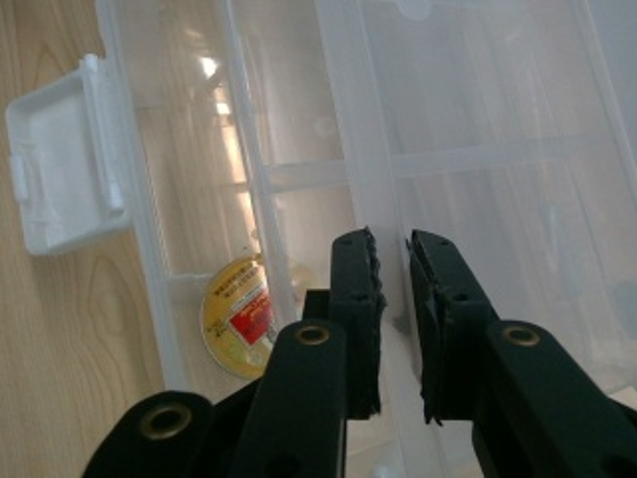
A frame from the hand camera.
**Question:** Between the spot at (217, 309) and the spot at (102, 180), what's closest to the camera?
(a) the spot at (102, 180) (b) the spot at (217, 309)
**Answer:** a

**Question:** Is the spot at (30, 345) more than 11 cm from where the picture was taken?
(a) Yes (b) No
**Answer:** a

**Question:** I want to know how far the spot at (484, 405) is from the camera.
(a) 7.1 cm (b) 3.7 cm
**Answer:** a

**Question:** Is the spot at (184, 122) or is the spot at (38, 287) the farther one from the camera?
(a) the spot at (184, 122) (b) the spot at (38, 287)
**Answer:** a

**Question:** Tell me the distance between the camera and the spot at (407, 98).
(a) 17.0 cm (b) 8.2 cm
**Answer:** a

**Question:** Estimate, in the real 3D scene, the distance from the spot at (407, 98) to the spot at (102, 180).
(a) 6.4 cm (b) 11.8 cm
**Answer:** b

